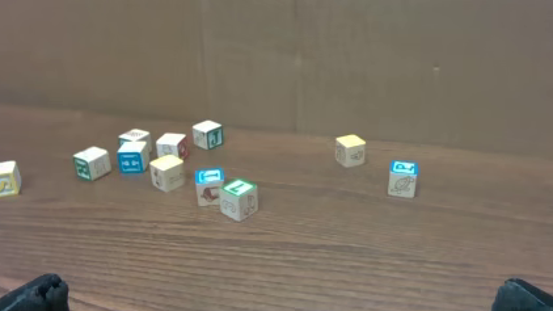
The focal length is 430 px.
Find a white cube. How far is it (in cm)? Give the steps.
Position in the image: (404, 168)
Opposite edges: (400, 195), (405, 161)
Size in the image = √((405 - 400)² + (195 - 161)²) = 34 px
Real size ≈ 3.9 cm
Distance = focal length · real size / size in the image = 430 · 3.9 / 34 = 49.3 cm
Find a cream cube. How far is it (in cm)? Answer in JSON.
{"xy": [1, 176], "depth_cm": 48.5}
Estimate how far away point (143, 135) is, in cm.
57.9
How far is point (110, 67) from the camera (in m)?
0.725
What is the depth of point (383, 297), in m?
0.349
